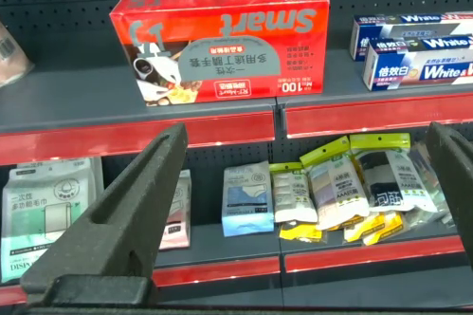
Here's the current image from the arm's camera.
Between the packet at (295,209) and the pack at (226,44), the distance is 502mm.
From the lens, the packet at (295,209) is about 770mm away.
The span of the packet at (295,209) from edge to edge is 91mm.
